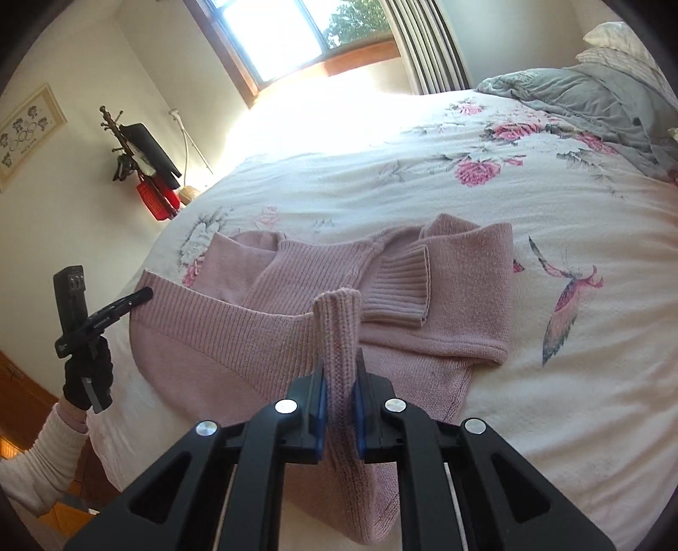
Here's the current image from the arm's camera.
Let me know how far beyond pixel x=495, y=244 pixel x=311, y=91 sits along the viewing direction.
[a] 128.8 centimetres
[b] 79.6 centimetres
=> [a]
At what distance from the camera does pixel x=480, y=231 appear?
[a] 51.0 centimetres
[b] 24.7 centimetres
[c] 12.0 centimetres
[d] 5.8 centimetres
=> [b]
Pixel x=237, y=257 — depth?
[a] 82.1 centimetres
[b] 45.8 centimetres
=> [b]
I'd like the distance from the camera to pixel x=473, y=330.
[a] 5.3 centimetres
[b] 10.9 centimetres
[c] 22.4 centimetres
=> [c]
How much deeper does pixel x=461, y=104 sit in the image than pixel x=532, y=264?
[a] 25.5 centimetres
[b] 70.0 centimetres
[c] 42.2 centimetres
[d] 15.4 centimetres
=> [c]
